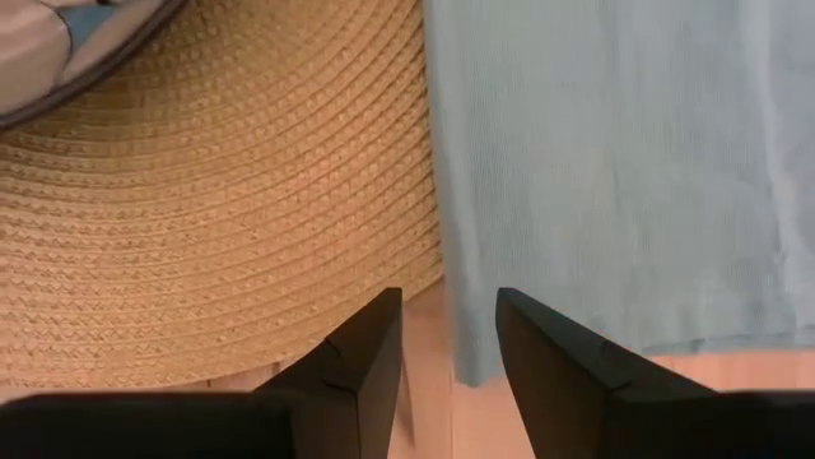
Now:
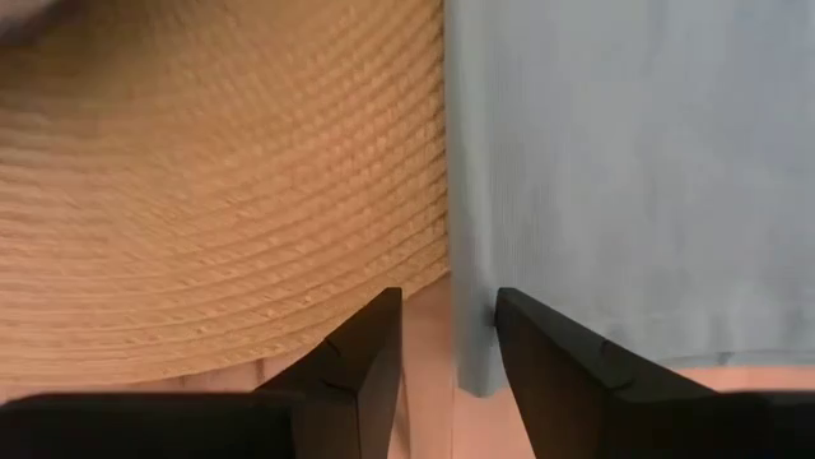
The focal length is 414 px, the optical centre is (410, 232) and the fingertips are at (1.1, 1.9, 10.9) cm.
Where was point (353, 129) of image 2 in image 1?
[349, 157]
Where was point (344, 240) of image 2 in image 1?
[345, 254]
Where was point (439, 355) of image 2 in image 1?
[437, 352]
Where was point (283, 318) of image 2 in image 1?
[292, 325]
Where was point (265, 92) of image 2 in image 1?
[271, 129]
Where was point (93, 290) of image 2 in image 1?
[127, 306]
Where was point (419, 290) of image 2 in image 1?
[416, 293]
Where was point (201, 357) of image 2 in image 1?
[221, 363]
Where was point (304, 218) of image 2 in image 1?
[309, 237]
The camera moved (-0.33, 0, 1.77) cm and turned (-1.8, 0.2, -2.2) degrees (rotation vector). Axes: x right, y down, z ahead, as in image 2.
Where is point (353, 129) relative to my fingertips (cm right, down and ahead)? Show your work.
Match in image 1: (349, 157)
Lens distortion: small
With the camera's turn undone = (349, 157) rotated by (1.8, -0.2, 2.2) degrees = (350, 141)
Shift in y = 141 - 129 = 12 px
Pixels from centre = 141 - 232 = -91 px
Depth = (focal length × move down - pixels from centre × move ahead) / shift = (414 × 0 - (-91) × 1.77) / 12 = (0 - (-161.07)) / 12 = 161.07 / 12 = 13.4 cm
Right of the camera = (x - centre x) × depth / focal length = (353 - 410) × 13.4 / 414 = -1.8 cm
Down from the camera = (y - centre y) × depth / focal length = (129 - 232) × 13.4 / 414 = -3.3 cm
From the fingertips = (right, down, depth) - fingertips = (-1.8, -3.3, 13.4) - (1.1, 1.9, 10.9) = (-2.9, -5.2, 2.5) cm
Is that point where the fingertips would close? no
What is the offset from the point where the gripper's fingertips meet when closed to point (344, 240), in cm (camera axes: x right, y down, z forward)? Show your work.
Match in image 1: (345, 254)
Lens distortion: small
With the camera's turn undone = (345, 254) rotated by (1.8, -0.2, 2.2) degrees = (343, 238)
Shift in y = 238 - 240 = -2 px, too small to triangulate
Depth ≈ 12.7 cm
Right of the camera = (x - centre x) × depth / focal length = (344 - 410) × 12.7 / 414 = -2.0 cm
Down from the camera = (y - centre y) × depth / focal length = (240 - 232) × 12.7 / 414 = 0.2 cm
From the fingertips = (right, down, depth) - fingertips = (-2.0, 0.2, 12.7) - (1.1, 1.9, 10.9) = (-3.1, -1.7, 1.8) cm
Is that point where the fingertips would close? no
